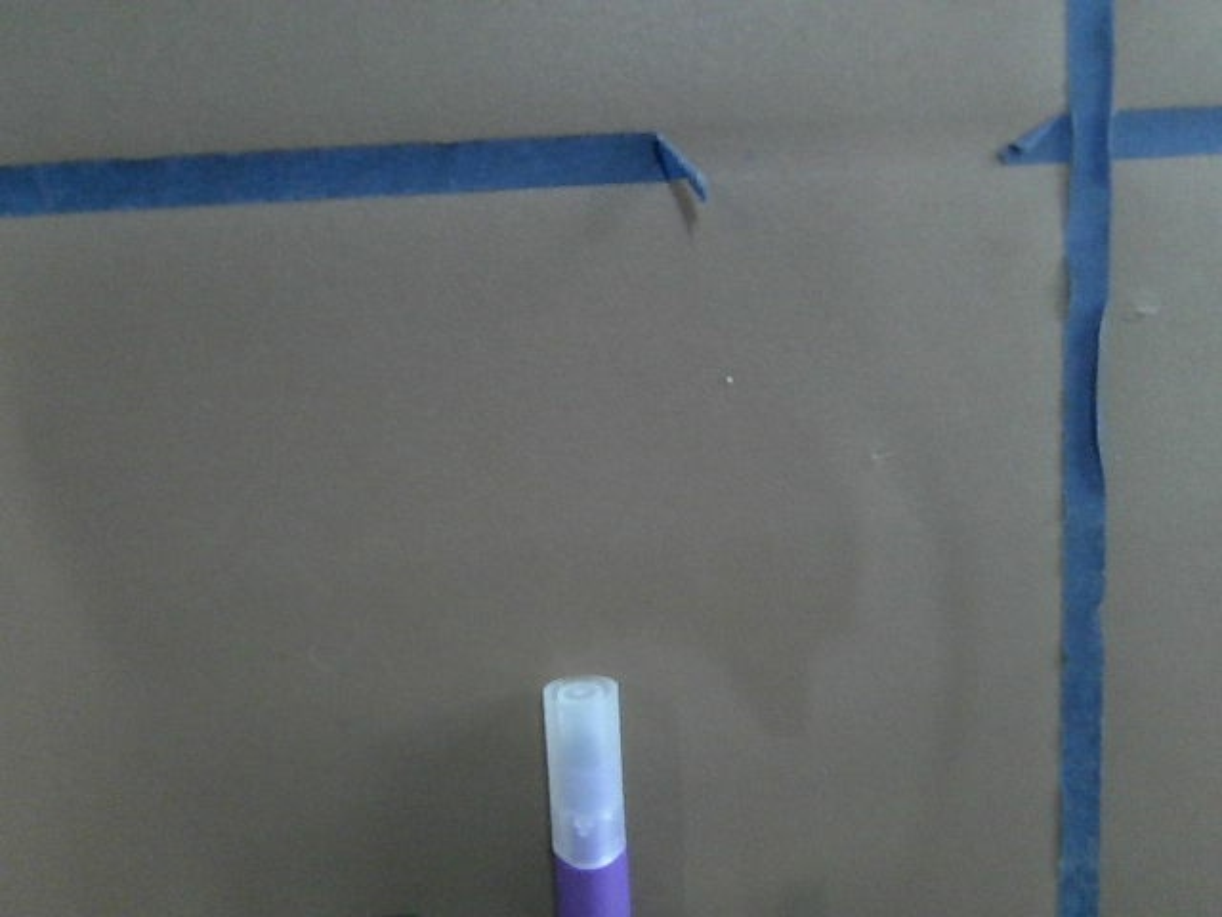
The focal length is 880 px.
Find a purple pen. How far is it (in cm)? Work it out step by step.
Location: (579, 705)
Edges: (551, 799), (621, 795)
Size in the image = √((621 − 551)² + (799 − 795)²) = 70 px
True size ≈ 1.5 cm
Depth = focal length × true size ÷ size in the image = 880 × 1.5 ÷ 70 = 18.9 cm
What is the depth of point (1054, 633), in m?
0.20
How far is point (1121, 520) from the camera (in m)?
0.19
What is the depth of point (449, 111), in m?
0.17
